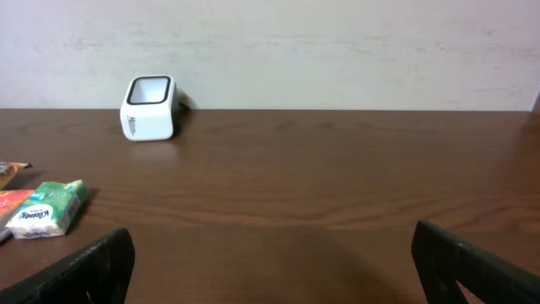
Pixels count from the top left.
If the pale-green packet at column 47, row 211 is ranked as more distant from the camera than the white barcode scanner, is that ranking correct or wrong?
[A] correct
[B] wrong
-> B
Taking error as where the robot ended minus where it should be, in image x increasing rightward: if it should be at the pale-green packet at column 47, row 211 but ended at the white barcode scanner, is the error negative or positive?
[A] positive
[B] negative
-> A
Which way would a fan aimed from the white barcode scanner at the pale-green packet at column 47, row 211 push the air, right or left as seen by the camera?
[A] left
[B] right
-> A
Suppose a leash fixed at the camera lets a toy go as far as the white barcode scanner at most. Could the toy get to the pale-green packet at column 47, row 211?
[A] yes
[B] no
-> A
